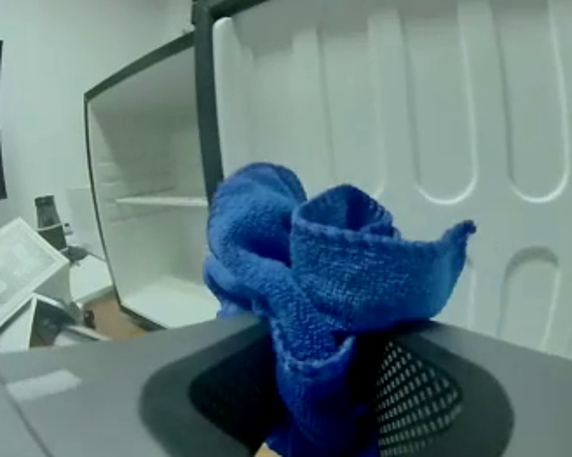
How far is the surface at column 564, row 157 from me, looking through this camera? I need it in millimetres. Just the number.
96

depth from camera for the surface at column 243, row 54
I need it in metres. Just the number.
0.194

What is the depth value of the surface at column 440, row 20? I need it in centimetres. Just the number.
11.0

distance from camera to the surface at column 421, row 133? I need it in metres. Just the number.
0.141

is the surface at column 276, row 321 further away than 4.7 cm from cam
yes

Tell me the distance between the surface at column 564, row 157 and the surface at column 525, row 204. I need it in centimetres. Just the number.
3.7

